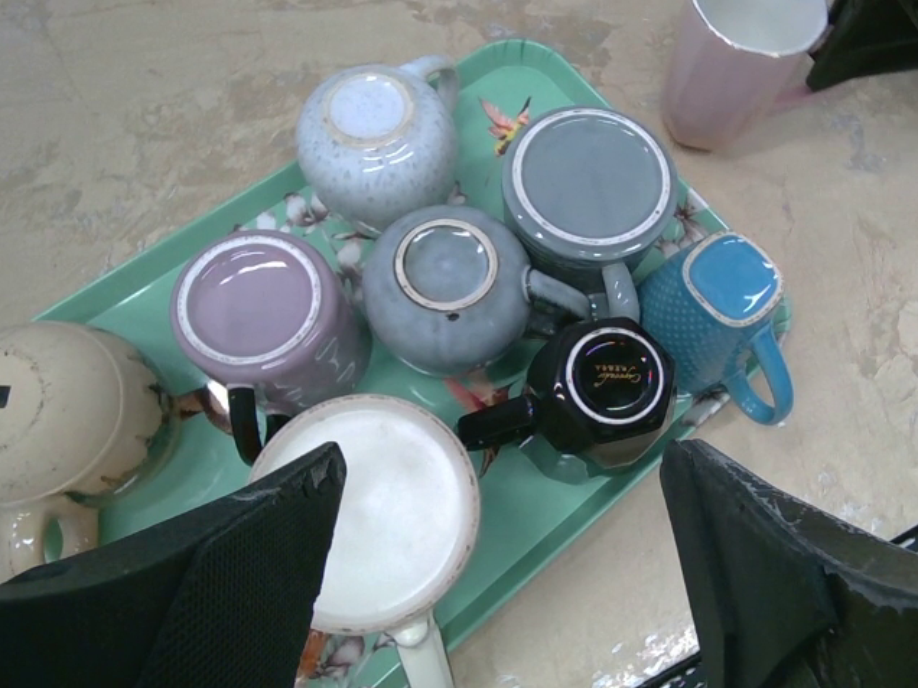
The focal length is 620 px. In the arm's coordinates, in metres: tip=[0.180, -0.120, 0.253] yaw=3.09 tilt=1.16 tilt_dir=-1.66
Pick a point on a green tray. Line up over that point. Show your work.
Green tray: at (541, 509)
Where the gripper would land: (499, 518)
Offset right in the picture ≈ 0.026 m
Offset up in the picture ≈ 0.006 m
Picture right, in the arm's axes = (cos(yaw), sin(yaw)) = (cos(3.09), sin(3.09)) = (-0.999, 0.052)
Picture up, in the arm's axes = (-sin(yaw), cos(yaw)) = (-0.052, -0.999)
Move = offset right × picture right + offset up × picture up = 0.026 × (-0.999, 0.052) + 0.006 × (-0.052, -0.999) = (-0.026, -0.005) m
New position = tip + move = (0.180, -0.120) + (-0.026, -0.005) = (0.154, -0.125) m
Distance to move = √((-0.026)² + (-0.005)²) = 0.026 m
Lined up already (within 0.02 m)? 0.026 ≥ 0.02, so no
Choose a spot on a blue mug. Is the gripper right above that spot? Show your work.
Blue mug: at (712, 293)
Where the gripper would land: (499, 518)
Offset right in the picture ≈ 0.104 m
Offset up in the picture ≈ 0.105 m
Picture right, in the arm's axes = (cos(yaw), sin(yaw)) = (cos(3.09), sin(3.09)) = (-0.999, 0.052)
Picture up, in the arm's axes = (-sin(yaw), cos(yaw)) = (-0.052, -0.999)
Move = offset right × picture right + offset up × picture up = 0.104 × (-0.999, 0.052) + 0.105 × (-0.052, -0.999) = (-0.109, -0.099) m
New position = tip + move = (0.180, -0.120) + (-0.109, -0.099) = (0.071, -0.219) m
Distance to move = √((-0.109)² + (-0.099)²) = 0.147 m
Lined up (within 0.02 m)? 0.147 ≥ 0.02, so no
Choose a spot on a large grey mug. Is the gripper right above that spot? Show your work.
Large grey mug: at (588, 170)
Where the gripper would land: (499, 518)
Offset right in the picture ≈ 0.043 m
Offset up in the picture ≈ 0.187 m
Picture right, in the arm's axes = (cos(yaw), sin(yaw)) = (cos(3.09), sin(3.09)) = (-0.999, 0.052)
Picture up, in the arm's axes = (-sin(yaw), cos(yaw)) = (-0.052, -0.999)
Move = offset right × picture right + offset up × picture up = 0.043 × (-0.999, 0.052) + 0.187 × (-0.052, -0.999) = (-0.053, -0.185) m
New position = tip + move = (0.180, -0.120) + (-0.053, -0.185) = (0.127, -0.305) m
Distance to move = √((-0.053)² + (-0.185)²) = 0.192 m
Lined up (within 0.02 m)? 0.192 ≥ 0.02, so no
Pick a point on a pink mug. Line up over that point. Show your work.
Pink mug: at (745, 39)
Where the gripper would land: (499, 518)
Offset right in the picture ≈ 0.149 m
Offset up in the picture ≈ 0.296 m
Picture right, in the arm's axes = (cos(yaw), sin(yaw)) = (cos(3.09), sin(3.09)) = (-0.999, 0.052)
Picture up, in the arm's axes = (-sin(yaw), cos(yaw)) = (-0.052, -0.999)
Move = offset right × picture right + offset up × picture up = 0.149 × (-0.999, 0.052) + 0.296 × (-0.052, -0.999) = (-0.164, -0.288) m
New position = tip + move = (0.180, -0.120) + (-0.164, -0.288) = (0.016, -0.408) m
Distance to move = √((-0.164)² + (-0.288)²) = 0.331 m
Lined up already (within 0.02 m)? 0.331 ≥ 0.02, so no
